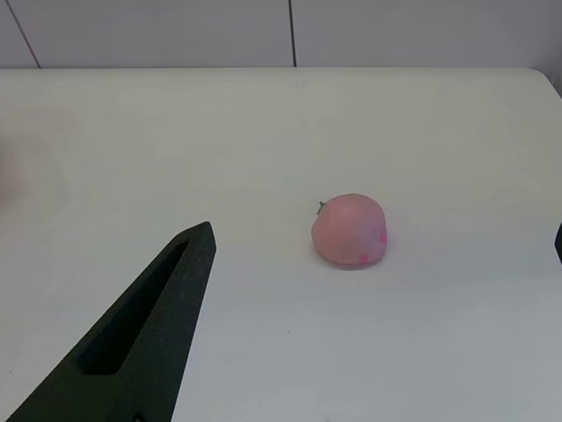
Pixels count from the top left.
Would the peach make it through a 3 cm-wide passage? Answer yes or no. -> No
